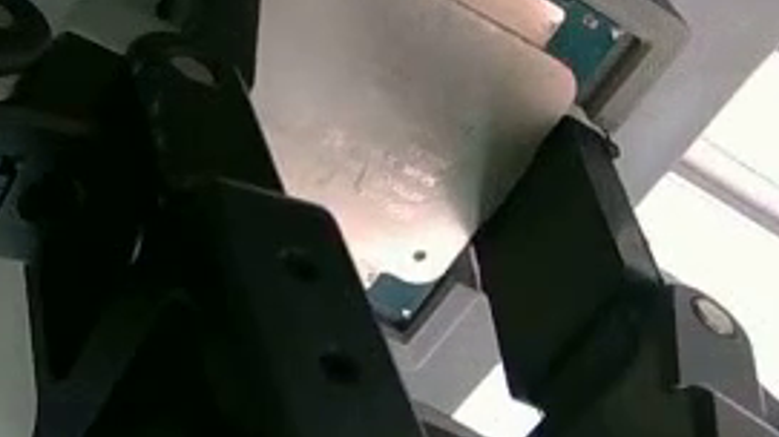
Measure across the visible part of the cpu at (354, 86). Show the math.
Physical span ≈ 4.1 cm
Edges: (260, 11), (498, 201)
Apparent span = √((498 - 260)² + (201 - 11)²) = 305 px
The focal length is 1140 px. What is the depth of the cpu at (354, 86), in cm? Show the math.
Depth = focal length × physical span / apparent span = 1140 × 4.1 / 305 = 15.3 cm
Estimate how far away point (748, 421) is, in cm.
9.8
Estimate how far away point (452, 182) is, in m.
0.149
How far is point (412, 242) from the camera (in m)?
0.153
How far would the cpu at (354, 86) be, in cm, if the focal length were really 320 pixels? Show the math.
Depth = focal length × physical span / apparent span = 320 × 4.1 / 305 = 4.3 cm
